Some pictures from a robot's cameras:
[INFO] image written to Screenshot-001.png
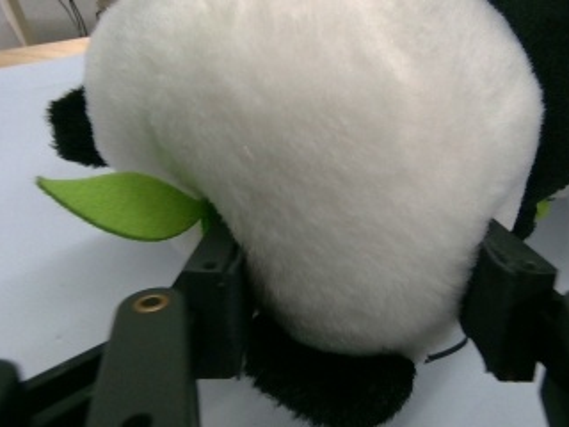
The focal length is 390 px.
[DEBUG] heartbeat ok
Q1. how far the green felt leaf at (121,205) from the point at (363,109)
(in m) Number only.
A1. 0.060

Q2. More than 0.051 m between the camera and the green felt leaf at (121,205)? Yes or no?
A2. Yes

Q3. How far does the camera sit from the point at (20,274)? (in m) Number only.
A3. 0.155

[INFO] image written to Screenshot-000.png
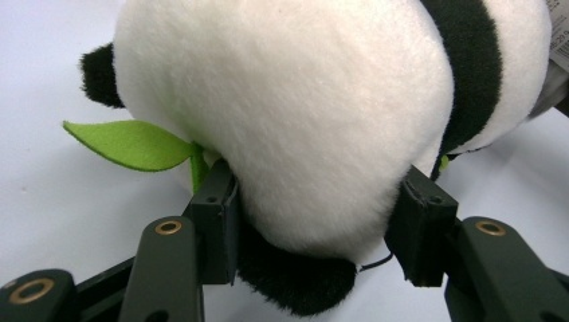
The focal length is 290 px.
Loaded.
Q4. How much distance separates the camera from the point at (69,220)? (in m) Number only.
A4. 0.122

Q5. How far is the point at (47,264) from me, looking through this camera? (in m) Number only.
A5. 0.111

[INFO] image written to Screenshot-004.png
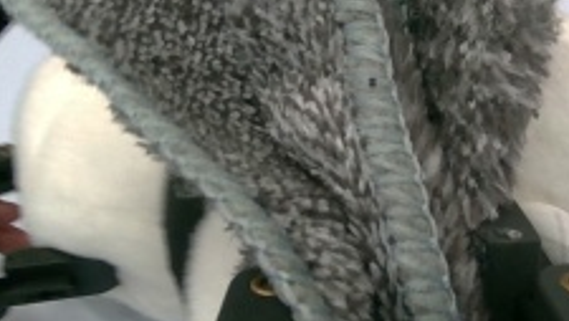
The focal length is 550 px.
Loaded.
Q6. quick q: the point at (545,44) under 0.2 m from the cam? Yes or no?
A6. Yes

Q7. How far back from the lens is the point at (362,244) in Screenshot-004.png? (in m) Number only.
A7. 0.075

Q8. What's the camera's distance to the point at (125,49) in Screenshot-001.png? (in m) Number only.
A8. 0.090

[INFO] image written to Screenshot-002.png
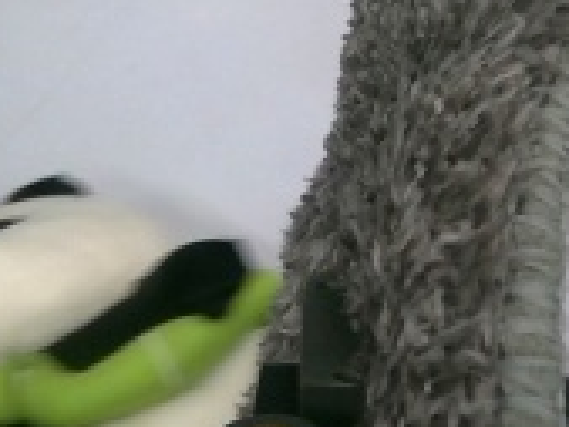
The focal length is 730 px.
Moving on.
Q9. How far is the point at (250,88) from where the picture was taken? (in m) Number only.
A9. 0.409

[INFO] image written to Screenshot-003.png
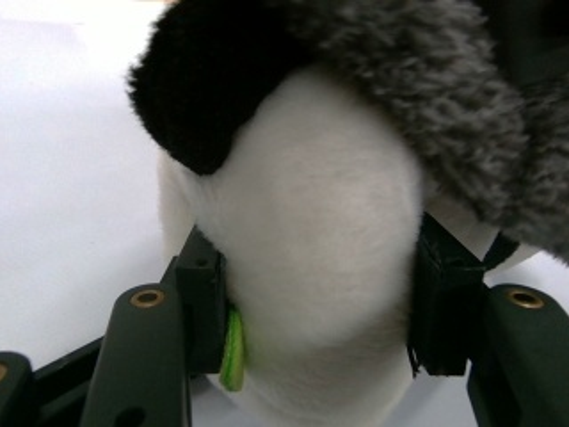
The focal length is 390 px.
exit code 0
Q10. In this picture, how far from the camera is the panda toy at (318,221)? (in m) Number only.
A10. 0.075

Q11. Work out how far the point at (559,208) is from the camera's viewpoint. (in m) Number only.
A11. 0.086

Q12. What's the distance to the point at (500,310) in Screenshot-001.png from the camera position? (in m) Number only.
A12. 0.065

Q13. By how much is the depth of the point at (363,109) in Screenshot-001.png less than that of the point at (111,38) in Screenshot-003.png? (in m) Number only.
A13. 0.185

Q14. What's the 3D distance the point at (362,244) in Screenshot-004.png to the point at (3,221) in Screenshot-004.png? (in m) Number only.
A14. 0.230

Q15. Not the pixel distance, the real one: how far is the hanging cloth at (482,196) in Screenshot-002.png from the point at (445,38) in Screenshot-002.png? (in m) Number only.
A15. 0.025

